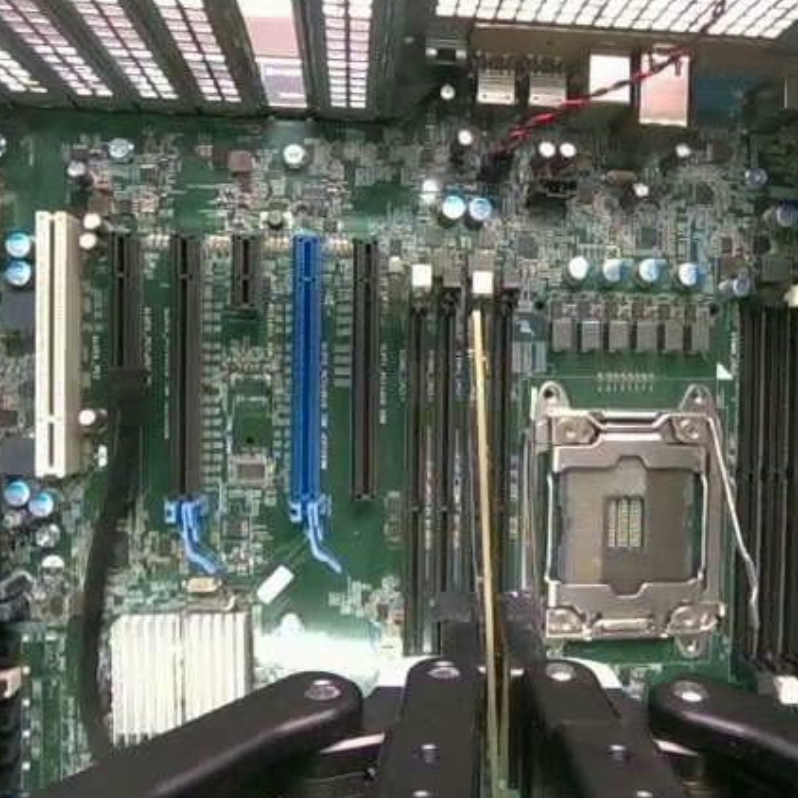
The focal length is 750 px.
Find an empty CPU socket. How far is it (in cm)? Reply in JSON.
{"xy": [621, 522], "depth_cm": 27.5}
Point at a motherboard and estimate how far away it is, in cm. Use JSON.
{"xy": [242, 286], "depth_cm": 25.3}
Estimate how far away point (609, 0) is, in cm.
21.8
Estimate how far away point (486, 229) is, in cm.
26.9
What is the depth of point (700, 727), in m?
0.095
